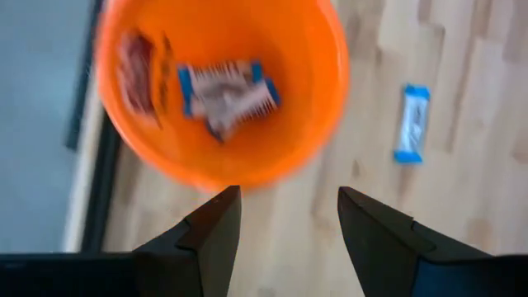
Using the camera on the wrist, should the hand be nudged up or down to point right at the blue-and-white bar near x=224, y=93?

Go up.

